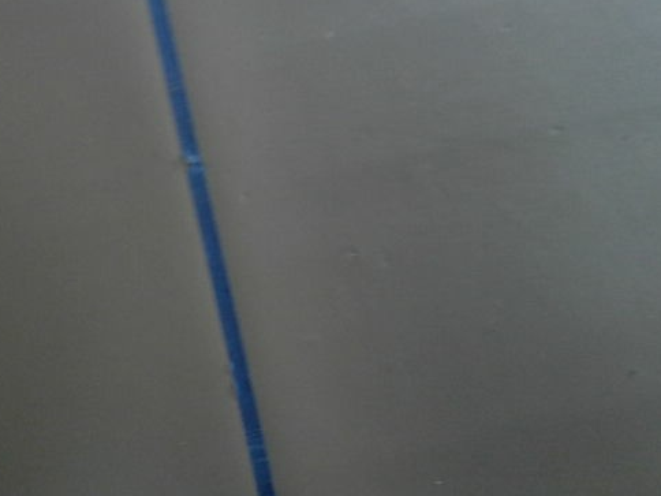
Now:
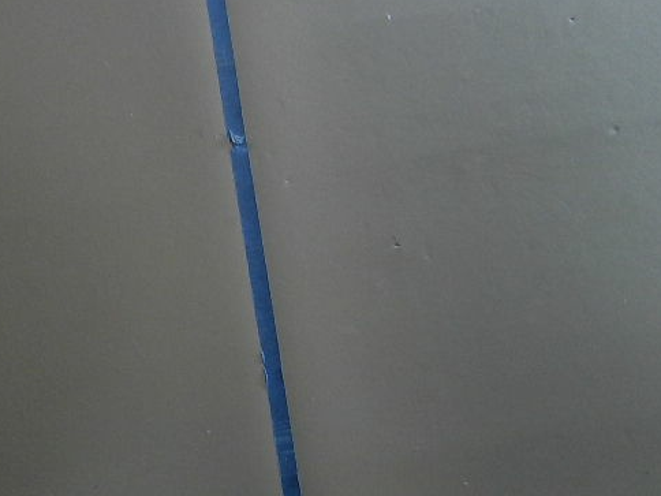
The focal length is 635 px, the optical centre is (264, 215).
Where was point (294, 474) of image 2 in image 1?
[267, 483]
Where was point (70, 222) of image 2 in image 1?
[37, 248]
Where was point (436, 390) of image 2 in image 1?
[401, 391]
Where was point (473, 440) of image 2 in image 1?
[441, 439]
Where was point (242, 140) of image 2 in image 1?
[197, 160]
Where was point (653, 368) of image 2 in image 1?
[613, 358]
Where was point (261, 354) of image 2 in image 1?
[228, 366]
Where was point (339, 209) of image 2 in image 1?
[295, 221]
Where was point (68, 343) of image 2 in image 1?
[41, 365]
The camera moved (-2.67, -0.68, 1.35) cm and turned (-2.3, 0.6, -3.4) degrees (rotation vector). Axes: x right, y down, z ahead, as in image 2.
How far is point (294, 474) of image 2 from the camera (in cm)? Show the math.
Match in image 1: (267, 483)
Lens distortion: small
With the camera's turn undone = (267, 483) rotated by (2.3, -0.6, 3.4) degrees = (245, 453)
Shift in x = 245 - 294 = -49 px
Pixels from centre = 245 - 264 = -19 px
Depth = (focal length * move right - pixels from centre * move ahead) / shift = (635 * (-2.67) - (-19) * 1.35) / (-49) = (-1695.45 - (-25.65)) / (-49) = -1669.8 / (-49) = 34.1 cm
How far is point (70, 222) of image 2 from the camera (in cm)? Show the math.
Match in image 1: (37, 248)
Lens distortion: small
With the camera's turn undone = (37, 248) rotated by (2.3, -0.6, 3.4) degrees = (29, 209)
Shift in x = 29 - 70 = -41 px
Pixels from centre = 29 - 264 = -235 px
Depth = (focal length * move right - pixels from centre * move ahead) / shift = (635 * (-2.67) - (-235) * 1.35) / (-41) = (-1695.45 - (-317.25)) / (-41) = -1378.2 / (-41) = 33.6 cm
